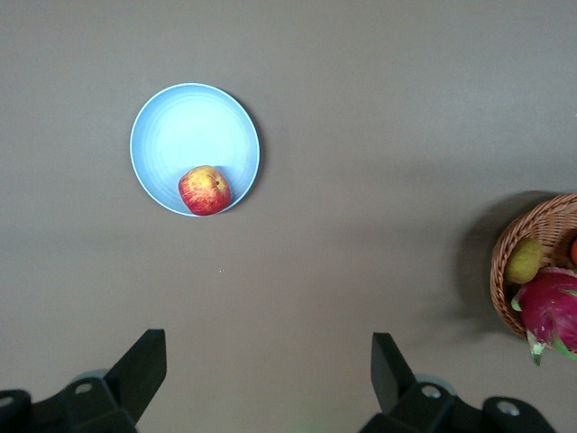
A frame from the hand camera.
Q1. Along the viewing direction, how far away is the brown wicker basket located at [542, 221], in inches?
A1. 21.2 inches

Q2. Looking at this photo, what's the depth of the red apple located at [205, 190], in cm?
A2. 49.3 centimeters

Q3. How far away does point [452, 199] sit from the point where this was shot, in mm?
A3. 555 millimeters

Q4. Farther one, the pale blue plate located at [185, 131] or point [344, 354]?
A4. Point [344, 354]

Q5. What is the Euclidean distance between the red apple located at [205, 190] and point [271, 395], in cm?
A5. 40.7 centimeters

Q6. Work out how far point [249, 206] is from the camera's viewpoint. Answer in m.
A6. 0.570 meters

